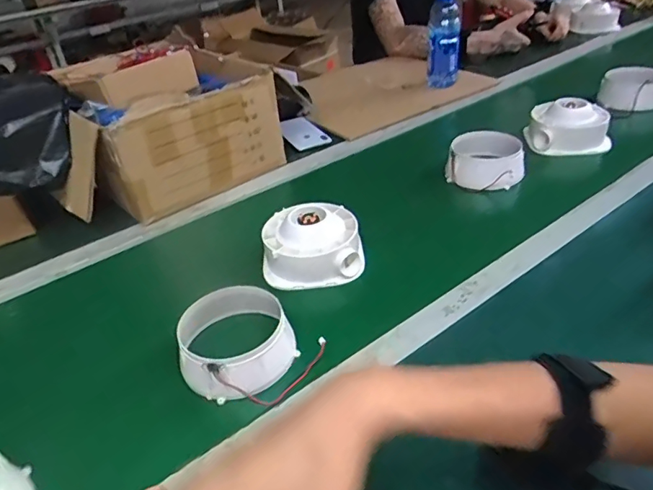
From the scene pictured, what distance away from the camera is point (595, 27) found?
1361 mm

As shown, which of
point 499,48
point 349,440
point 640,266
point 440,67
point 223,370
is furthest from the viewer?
point 499,48

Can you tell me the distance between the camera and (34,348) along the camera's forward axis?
1028 millimetres

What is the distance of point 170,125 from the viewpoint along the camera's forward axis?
735mm

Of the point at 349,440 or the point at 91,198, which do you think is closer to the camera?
the point at 349,440

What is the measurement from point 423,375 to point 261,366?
9.40 inches

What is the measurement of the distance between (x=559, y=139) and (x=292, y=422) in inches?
30.24

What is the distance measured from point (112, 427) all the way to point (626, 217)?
3.557ft

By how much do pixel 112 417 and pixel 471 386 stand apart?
1.028 metres

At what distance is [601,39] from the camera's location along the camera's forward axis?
1.385m

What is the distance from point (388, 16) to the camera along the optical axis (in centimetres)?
141.9

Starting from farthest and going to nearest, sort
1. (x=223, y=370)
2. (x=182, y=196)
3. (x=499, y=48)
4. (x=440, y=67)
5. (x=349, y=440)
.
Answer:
(x=499, y=48) > (x=440, y=67) > (x=182, y=196) > (x=223, y=370) > (x=349, y=440)

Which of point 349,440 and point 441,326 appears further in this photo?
point 441,326

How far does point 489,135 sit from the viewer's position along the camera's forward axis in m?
0.833

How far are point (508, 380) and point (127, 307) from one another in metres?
0.967

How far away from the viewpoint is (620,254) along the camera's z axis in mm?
662

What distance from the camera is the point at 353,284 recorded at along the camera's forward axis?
1010mm

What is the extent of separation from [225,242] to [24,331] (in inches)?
17.58

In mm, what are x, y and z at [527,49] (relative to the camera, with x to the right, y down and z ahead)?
(537, -522, 1314)

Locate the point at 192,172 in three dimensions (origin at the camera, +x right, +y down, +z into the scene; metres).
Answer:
(-0.214, -0.116, 0.790)

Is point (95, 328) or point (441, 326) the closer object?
point (441, 326)

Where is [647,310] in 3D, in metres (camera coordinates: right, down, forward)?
(0.406, 0.082, 0.623)

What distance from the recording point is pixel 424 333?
1.794 feet
